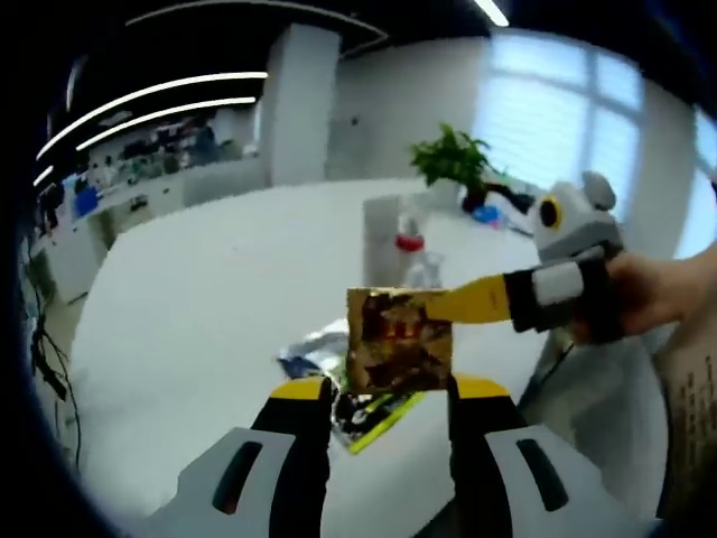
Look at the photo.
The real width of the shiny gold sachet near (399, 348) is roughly 2.4 inches.
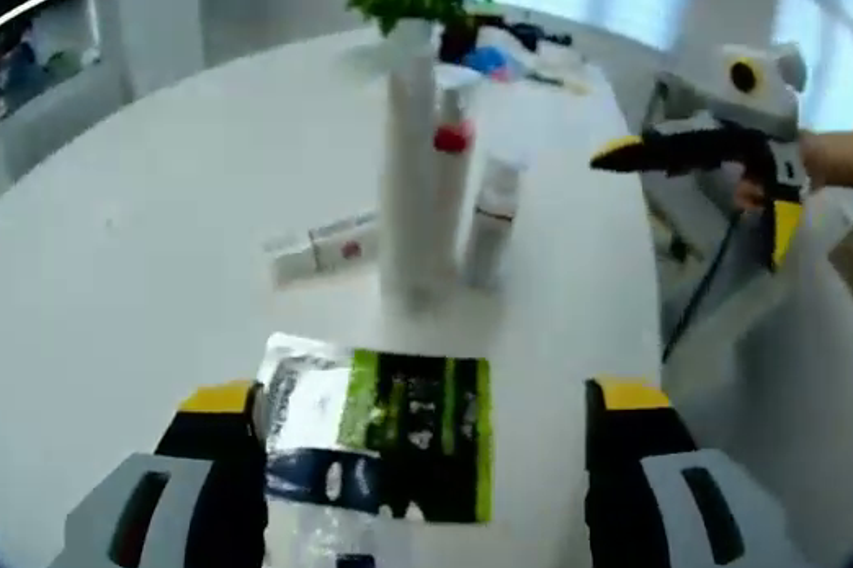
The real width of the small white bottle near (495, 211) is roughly 1.1 inches.
